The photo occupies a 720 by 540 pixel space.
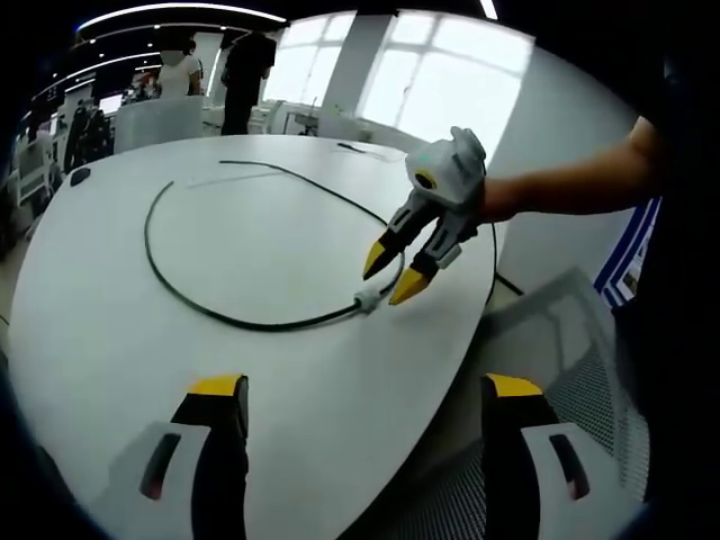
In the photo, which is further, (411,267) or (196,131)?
(196,131)

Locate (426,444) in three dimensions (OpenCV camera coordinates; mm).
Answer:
(60, 166, 181)

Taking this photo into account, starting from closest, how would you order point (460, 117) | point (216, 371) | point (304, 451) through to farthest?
point (304, 451), point (216, 371), point (460, 117)

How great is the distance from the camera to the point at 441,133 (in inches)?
84.22

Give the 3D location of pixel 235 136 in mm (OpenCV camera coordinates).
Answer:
(-598, -633, 857)

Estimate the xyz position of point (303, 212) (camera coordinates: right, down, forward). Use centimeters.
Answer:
(-11.5, -11.5, 42.9)

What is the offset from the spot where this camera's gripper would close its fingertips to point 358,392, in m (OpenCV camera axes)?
(-0.009, 0.049, 0.080)

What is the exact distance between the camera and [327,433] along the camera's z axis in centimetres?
15.6

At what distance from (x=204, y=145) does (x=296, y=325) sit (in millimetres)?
863

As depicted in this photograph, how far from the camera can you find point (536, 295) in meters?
0.30

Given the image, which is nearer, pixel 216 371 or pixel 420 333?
pixel 216 371

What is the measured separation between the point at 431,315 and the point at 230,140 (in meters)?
1.03

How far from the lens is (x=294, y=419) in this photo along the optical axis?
0.16 m

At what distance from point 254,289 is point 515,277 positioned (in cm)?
257.6

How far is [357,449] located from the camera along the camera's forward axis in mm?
152

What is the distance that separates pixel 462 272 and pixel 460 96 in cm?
243.9

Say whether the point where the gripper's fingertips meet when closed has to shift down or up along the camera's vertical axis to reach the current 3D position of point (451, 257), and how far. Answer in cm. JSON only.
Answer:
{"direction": "up", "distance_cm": 7.6}

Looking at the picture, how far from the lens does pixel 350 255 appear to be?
36.2 cm

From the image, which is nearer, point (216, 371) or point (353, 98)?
point (216, 371)

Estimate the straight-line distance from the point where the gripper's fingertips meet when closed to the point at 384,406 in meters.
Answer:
0.10

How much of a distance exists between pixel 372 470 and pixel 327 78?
3973 millimetres

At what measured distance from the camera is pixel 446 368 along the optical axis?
24.5cm

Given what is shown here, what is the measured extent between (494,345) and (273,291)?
12.67 inches

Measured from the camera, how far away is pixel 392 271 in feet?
1.20

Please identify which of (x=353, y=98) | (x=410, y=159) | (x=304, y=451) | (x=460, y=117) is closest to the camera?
(x=304, y=451)

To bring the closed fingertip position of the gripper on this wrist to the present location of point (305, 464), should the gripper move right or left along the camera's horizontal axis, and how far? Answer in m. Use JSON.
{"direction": "left", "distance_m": 0.047}

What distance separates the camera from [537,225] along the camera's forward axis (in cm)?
183.7
